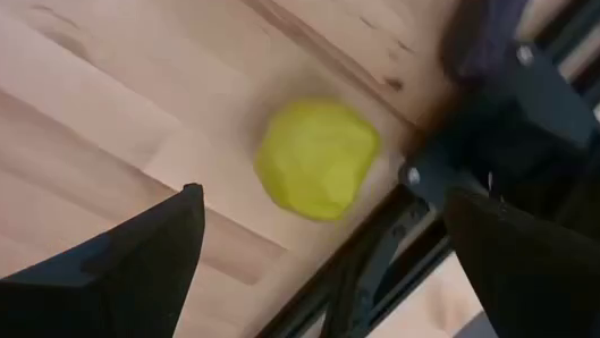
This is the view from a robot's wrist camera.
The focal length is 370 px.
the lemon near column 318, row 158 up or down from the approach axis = down
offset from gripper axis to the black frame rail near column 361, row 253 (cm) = 4.1 right, 13.0 down
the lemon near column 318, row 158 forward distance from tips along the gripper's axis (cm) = 9.1
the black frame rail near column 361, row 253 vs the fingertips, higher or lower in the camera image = lower
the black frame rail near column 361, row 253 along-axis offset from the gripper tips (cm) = 14.0
